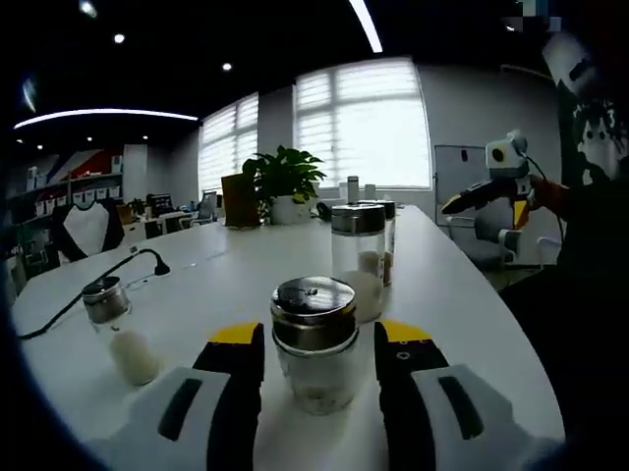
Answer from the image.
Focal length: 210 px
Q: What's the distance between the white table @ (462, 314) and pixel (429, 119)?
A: 2437 millimetres
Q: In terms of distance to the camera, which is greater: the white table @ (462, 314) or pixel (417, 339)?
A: The white table @ (462, 314)
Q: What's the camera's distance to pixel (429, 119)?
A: 1864 millimetres
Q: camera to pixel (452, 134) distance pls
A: 1796 millimetres
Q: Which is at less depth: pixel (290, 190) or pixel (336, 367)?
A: Pixel (336, 367)
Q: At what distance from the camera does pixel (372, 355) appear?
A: 153 millimetres
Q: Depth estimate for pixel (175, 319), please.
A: 193 millimetres
